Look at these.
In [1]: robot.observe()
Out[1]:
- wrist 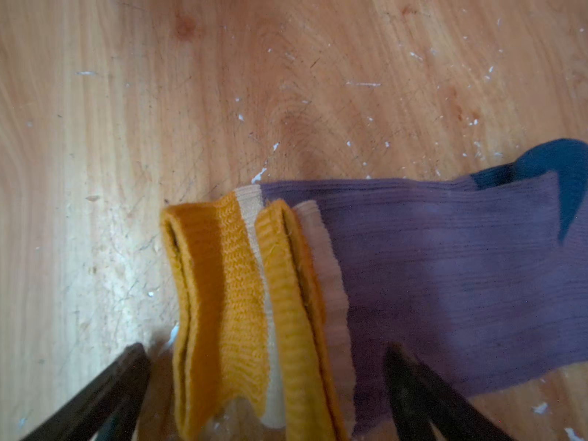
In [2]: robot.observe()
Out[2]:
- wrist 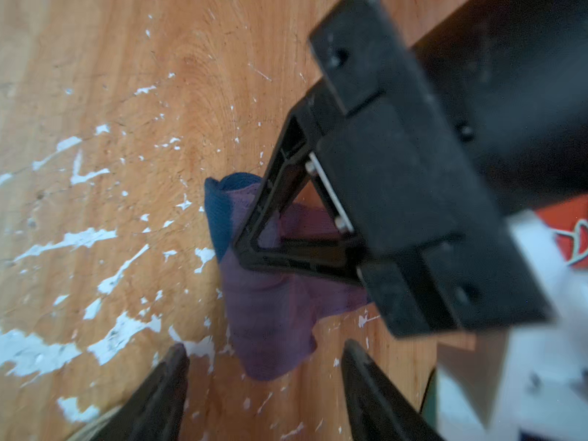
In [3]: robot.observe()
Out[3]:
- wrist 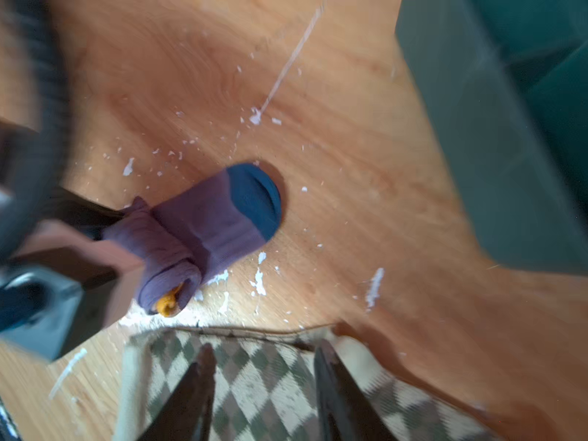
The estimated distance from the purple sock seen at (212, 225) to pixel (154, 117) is 13.7 cm.
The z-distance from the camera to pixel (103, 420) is 19.5 cm.
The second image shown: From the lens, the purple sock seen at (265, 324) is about 13.2 cm away.
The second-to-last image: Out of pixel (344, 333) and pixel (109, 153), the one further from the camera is pixel (344, 333).
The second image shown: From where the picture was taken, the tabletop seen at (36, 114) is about 9.8 cm away.
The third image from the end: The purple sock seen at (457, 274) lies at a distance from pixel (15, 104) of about 22.4 cm.
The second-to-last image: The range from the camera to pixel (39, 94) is 9.9 cm.
